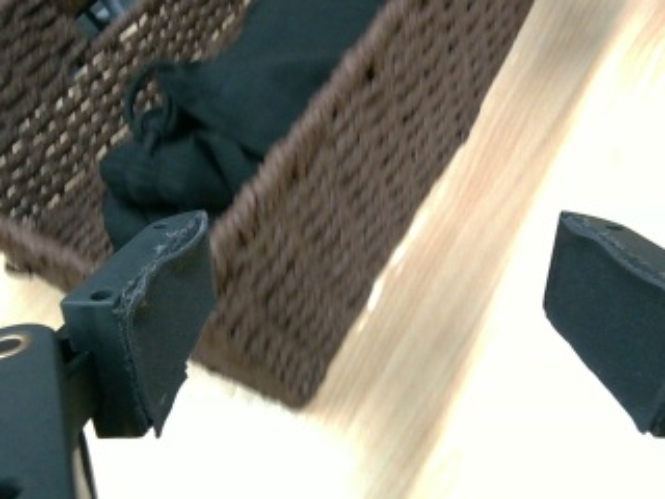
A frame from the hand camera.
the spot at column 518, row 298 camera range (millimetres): 226
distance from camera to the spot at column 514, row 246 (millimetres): 241
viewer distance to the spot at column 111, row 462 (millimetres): 235
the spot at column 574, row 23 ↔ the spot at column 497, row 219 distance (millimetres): 186
